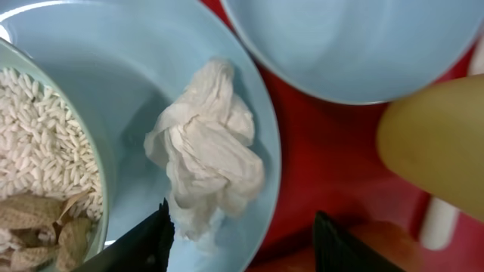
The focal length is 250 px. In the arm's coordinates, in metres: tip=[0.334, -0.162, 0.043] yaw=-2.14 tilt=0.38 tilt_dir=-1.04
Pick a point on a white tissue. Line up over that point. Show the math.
White tissue: pixel (199, 140)
Spot straight below the gripper: (233, 204)
Gap right in the image ≈ -0.016 m
Gap up in the image ≈ 0.030 m
Image right, in the arm's axes = (cos(yaw), sin(yaw)) = (cos(-2.14), sin(-2.14)) = (-0.539, -0.842)
Image up, in the arm's axes = (-sin(yaw), cos(yaw)) = (0.842, -0.539)
Move = gap right × image right + gap up × image up = -0.016 × (-0.539, -0.842) + 0.030 × (0.842, -0.539) = (0.034, -0.003) m
New position = tip + move = (0.334, -0.162) + (0.034, -0.003) = (0.368, -0.165) m
Distance to move = √(0.034² + (-0.003)²) = 0.034 m
Lined up before moving (within 0.02 m)? 0.034 ≥ 0.02, so no
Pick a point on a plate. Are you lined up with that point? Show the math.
Plate: pixel (358, 52)
Spot straight below the gripper: (233, 204)
Gap right in the image ≈ 0.076 m
Gap up in the image ≈ 0.077 m
Image right, in the arm's axes = (cos(yaw), sin(yaw)) = (cos(-2.14), sin(-2.14)) = (-0.539, -0.842)
Image up, in the arm's axes = (-sin(yaw), cos(yaw)) = (0.842, -0.539)
Move = gap right × image right + gap up × image up = 0.076 × (-0.539, -0.842) + 0.077 × (0.842, -0.539) = (0.024, -0.105) m
New position = tip + move = (0.334, -0.162) + (0.024, -0.105) = (0.358, -0.267) m
Distance to move = √(0.024² + (-0.105)²) = 0.108 m
Lined up (within 0.02 m)? 0.108 ≥ 0.02, so no
